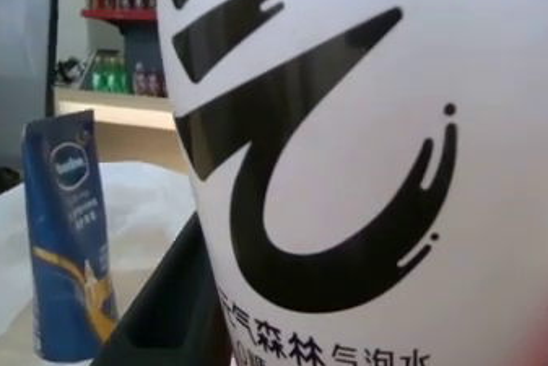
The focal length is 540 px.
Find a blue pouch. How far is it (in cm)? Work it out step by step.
Position in the image: (75, 305)
Opposite edges: (62, 116), (78, 359)
Apparent size = √((78 − 62)² + (359 − 116)²) = 244 px
Real size ≈ 17.0 cm
Depth = focal length × real size ÷ apparent size = 540 × 17.0 ÷ 244 = 37.6 cm
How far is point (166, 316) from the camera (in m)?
0.09
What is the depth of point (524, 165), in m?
0.06
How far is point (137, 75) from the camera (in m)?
2.21
